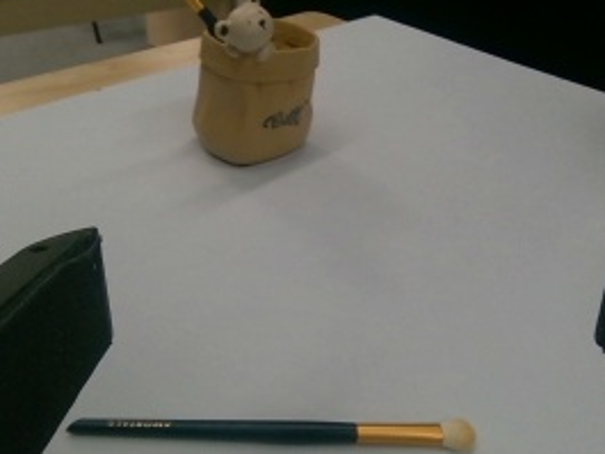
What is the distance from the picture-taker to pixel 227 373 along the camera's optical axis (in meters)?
0.214

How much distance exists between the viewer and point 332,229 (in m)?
0.300

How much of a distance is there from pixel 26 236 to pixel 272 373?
0.519 feet

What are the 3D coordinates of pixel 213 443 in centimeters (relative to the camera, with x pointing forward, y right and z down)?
(18.8, -3.4, 8.4)

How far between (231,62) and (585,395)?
0.850ft

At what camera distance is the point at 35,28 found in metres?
1.470

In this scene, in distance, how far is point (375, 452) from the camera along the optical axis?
19.2 cm

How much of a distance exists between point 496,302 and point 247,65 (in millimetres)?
198

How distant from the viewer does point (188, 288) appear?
0.819 feet

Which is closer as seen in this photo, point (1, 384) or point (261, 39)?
point (1, 384)

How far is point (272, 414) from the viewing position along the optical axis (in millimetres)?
201

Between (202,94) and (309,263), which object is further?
(202,94)

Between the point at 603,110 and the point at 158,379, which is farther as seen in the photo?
the point at 603,110

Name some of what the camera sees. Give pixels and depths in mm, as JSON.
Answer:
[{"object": "tan pouch-shaped holder", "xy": [259, 94], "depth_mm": 313}, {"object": "dark-handled makeup brush", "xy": [268, 432], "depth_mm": 189}]

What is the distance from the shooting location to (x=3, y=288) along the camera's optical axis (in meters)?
0.068

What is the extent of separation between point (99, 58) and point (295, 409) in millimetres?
2377

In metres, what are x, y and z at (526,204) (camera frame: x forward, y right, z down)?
(0.342, 0.154, -0.016)

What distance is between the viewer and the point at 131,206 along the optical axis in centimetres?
29.7
